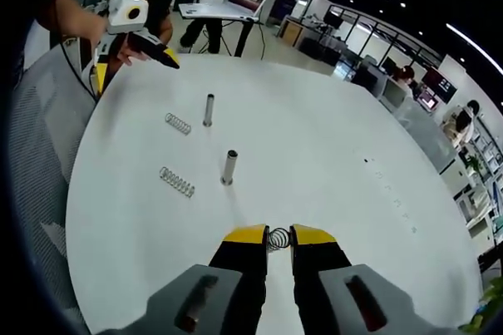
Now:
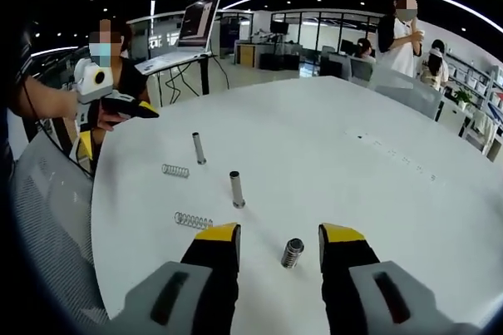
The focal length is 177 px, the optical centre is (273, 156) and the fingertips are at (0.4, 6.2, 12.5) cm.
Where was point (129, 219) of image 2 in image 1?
[115, 158]
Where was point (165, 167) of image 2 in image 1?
[170, 116]
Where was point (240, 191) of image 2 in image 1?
[232, 170]
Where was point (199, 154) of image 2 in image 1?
[207, 115]
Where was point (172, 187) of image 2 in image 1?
[169, 139]
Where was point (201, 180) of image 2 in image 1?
[199, 143]
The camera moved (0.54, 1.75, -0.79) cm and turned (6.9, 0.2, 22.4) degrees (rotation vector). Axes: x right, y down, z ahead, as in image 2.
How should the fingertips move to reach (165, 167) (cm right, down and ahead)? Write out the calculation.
In image 1: (170, 116)
Lens distortion: too large to triangulate
Depth by eye ≈ 28.7 cm
Right of the camera ≈ -20.1 cm
Down from the camera ≈ 2.1 cm
From the fingertips = (right, down, depth) - fingertips = (-20.1, 2.1, 28.7) - (0.4, 6.2, 12.5) = (-20.5, -4.1, 16.2) cm
Is that point where the fingertips would close? no
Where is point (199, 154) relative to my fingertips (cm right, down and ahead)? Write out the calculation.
In image 1: (207, 115)
Lens distortion: too large to triangulate
Depth by eye ≈ 29.5 cm
Right of the camera ≈ -13.2 cm
Down from the camera ≈ -0.4 cm
From the fingertips = (right, down, depth) - fingertips = (-13.2, -0.4, 29.5) - (0.4, 6.2, 12.5) = (-13.6, -6.6, 17.0) cm
Is that point where the fingertips would close? no
